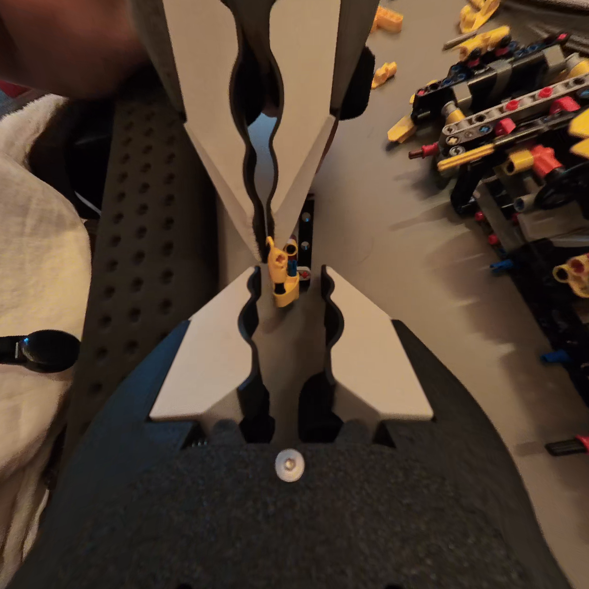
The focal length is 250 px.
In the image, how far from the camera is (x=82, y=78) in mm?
248

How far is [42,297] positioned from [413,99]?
0.305 metres

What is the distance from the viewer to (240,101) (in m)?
0.105

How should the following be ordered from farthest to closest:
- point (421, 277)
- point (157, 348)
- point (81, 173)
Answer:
1. point (81, 173)
2. point (421, 277)
3. point (157, 348)

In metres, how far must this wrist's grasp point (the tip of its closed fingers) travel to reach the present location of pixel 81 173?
0.417

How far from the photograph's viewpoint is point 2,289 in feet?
0.585

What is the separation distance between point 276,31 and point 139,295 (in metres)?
0.156

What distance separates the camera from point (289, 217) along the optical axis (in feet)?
0.375

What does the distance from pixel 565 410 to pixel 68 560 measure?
0.566 feet

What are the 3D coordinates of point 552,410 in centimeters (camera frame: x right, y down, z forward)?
(11.7, 5.2, 11.2)

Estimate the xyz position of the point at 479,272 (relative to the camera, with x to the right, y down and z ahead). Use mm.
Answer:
(103, -12, 138)

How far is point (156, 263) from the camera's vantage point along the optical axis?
0.558ft

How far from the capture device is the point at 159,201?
18.9 cm

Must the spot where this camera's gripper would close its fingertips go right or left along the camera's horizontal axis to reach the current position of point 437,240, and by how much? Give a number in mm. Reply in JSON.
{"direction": "right", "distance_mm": 87}

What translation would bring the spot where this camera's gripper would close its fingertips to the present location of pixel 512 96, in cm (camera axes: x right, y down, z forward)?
(13.8, -10.9, 0.3)

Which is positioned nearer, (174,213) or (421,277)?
(421,277)

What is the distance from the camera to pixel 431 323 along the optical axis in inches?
5.34

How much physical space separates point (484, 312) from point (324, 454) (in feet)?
0.413

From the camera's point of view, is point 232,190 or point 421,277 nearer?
point 232,190

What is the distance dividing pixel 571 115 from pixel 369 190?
0.311 feet

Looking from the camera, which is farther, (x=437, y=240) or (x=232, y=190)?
(x=437, y=240)

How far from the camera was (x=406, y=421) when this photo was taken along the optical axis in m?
0.062

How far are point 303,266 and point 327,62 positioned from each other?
0.300ft

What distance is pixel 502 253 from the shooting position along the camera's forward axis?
0.135 meters

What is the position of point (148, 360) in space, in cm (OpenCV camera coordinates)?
(-4.5, 2.1, 7.7)

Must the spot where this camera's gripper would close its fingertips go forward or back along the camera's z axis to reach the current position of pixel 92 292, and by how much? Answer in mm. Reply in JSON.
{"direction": "forward", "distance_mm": 23}

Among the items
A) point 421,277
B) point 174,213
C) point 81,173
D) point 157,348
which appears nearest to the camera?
point 157,348
